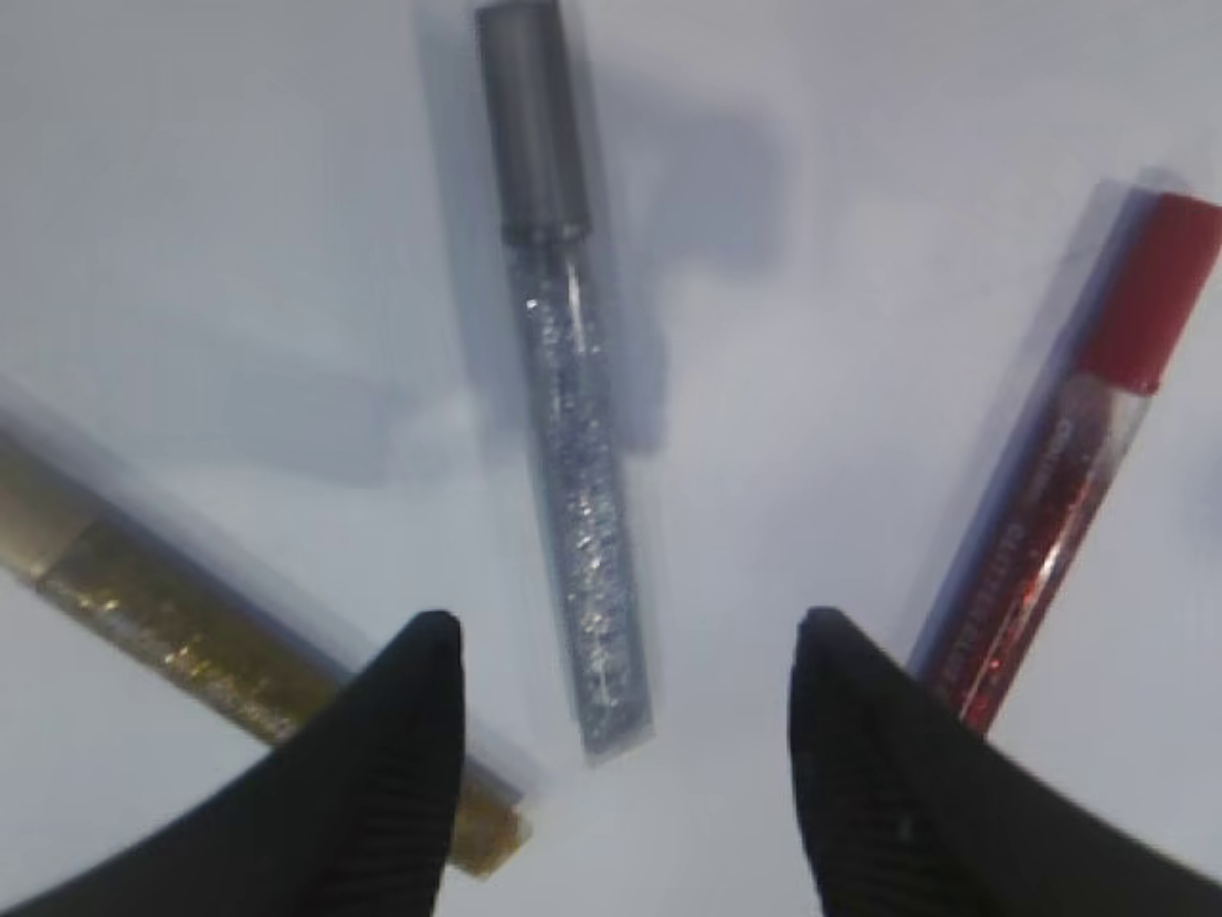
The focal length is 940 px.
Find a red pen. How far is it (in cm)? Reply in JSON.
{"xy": [1070, 476], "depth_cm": 17.1}
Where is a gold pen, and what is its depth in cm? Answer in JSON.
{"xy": [172, 610], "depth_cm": 14.8}
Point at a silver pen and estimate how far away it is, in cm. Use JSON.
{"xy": [573, 440], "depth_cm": 15.5}
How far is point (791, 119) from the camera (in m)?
0.149
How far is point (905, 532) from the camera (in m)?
0.179
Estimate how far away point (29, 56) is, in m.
0.130
